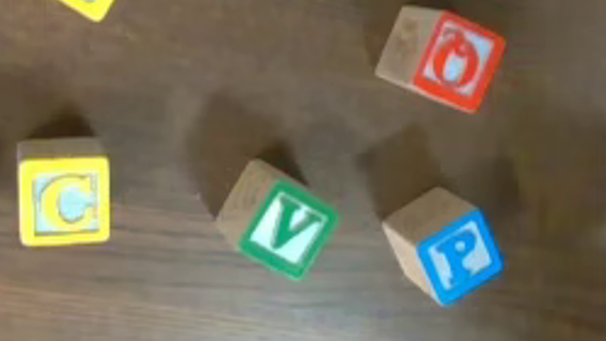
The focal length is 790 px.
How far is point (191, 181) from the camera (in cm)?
30.9
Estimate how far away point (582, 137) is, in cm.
34.9
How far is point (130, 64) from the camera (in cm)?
29.4
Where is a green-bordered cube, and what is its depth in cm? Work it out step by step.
Location: (281, 220)
Edges: (232, 195), (322, 248)
Size in pixels = √((322 − 232)² + (248 − 195)²) = 104 px
Actual size ≈ 3.9 cm
Depth = focal length × actual size ÷ size in pixels = 790 × 3.9 ÷ 104 = 29.6 cm
